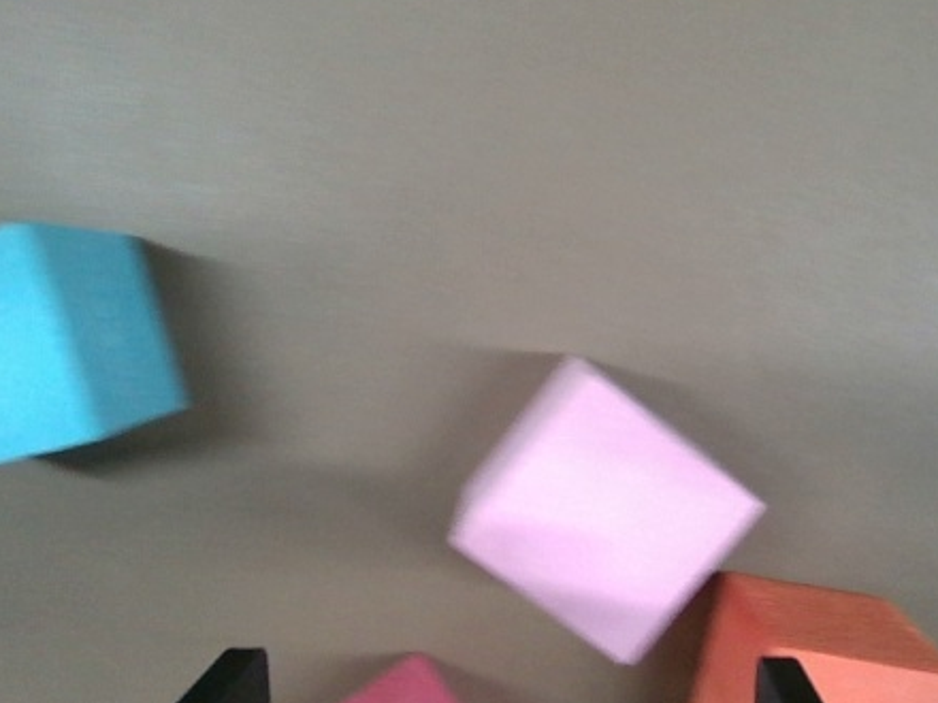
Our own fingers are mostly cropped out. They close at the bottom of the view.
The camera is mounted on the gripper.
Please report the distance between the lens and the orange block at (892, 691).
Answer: 23.4 centimetres or so.
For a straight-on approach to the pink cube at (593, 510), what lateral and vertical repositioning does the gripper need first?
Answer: That's 1.8 centimetres right and 2.4 centimetres up.
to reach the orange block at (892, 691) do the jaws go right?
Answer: yes
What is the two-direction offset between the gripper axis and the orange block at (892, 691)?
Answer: It's 10.3 centimetres right and 3.1 centimetres down.
